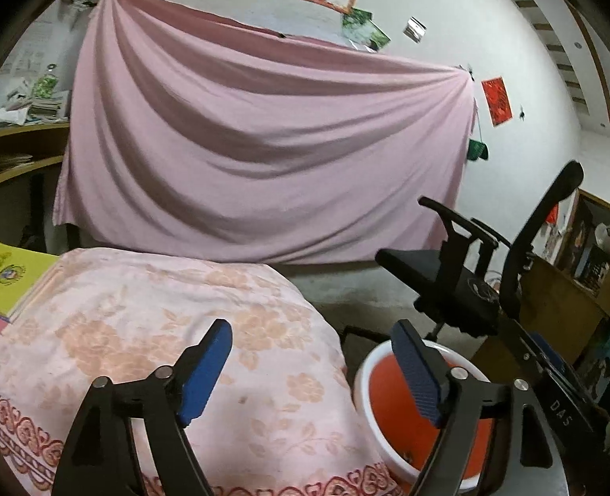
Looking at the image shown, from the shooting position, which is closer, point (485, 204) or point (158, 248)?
point (158, 248)

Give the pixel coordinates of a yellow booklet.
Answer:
[14,276]

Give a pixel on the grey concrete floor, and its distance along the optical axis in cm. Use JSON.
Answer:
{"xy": [341, 315], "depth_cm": 124.2}

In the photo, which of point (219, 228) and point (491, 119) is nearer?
point (219, 228)

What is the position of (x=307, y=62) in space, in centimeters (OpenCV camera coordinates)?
(0.7, -72.1, 74.5)

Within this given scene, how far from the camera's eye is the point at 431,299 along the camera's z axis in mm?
550

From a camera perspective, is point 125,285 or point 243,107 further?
point 243,107

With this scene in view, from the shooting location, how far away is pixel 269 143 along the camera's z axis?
2.711 ft

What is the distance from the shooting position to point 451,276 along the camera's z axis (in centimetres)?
50.7

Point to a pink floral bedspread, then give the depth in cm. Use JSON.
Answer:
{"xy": [197, 331], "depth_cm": 21.3}

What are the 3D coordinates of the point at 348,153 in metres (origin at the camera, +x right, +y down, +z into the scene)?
(0.180, -0.396, 0.949)

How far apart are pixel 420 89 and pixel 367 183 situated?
0.574 meters

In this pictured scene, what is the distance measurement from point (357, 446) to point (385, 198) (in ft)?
3.310

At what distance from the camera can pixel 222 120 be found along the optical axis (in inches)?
29.27

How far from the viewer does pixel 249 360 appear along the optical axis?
20.3cm

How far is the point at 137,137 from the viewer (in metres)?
0.652

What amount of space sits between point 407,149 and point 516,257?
746mm

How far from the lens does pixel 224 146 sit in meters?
0.799

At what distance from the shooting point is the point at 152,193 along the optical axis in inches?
30.34

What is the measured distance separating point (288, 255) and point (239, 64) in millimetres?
807
